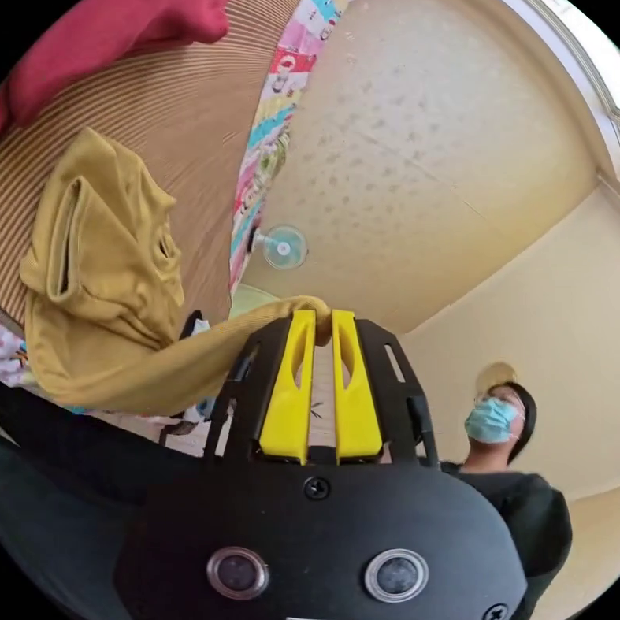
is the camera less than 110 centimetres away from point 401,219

Nope.

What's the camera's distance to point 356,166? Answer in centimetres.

190.2

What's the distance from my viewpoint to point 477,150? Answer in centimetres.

140.1

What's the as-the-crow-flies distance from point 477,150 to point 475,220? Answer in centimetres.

87.2

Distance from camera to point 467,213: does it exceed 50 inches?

Yep.

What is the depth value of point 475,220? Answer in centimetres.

203.4

